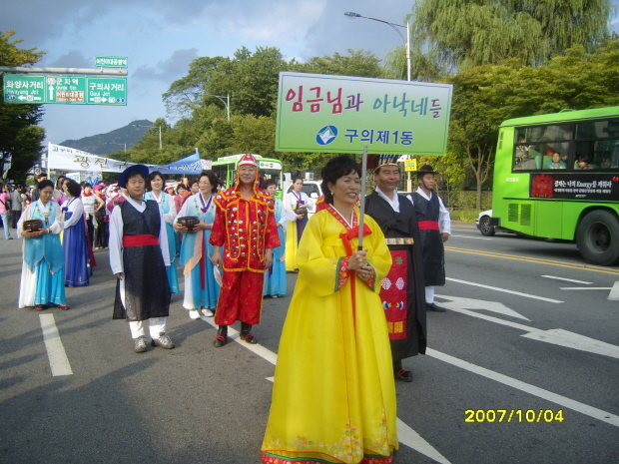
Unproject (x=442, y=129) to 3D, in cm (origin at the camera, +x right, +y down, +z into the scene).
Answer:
(85, -66, 351)

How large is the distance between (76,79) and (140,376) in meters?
17.7

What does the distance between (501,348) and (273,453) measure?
10.5 feet

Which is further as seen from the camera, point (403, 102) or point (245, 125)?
point (245, 125)

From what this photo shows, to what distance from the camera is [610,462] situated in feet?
10.6

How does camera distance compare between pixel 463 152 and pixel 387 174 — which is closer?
pixel 387 174

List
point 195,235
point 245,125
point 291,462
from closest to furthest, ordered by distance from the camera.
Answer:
point 291,462
point 195,235
point 245,125

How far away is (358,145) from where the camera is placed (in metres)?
3.29

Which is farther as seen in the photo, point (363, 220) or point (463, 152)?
point (463, 152)

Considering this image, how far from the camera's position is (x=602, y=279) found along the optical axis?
367 inches

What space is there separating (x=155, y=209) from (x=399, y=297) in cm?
262

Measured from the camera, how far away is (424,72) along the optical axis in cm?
2786

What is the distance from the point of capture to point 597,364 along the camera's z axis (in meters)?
5.02

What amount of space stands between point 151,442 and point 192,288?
356 centimetres

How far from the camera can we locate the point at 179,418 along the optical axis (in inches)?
153

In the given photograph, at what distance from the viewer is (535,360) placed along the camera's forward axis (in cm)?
514

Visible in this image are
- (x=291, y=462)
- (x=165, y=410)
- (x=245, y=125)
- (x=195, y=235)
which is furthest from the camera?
(x=245, y=125)

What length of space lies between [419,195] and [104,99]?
16.2 meters

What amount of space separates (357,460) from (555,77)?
775 inches

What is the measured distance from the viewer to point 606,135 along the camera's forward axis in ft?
36.5

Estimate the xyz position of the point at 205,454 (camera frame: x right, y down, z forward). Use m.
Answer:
(-0.64, 1.36, 3.37)

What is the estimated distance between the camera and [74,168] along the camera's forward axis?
18281mm

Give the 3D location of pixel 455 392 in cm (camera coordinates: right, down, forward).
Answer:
(116, 127, 435)
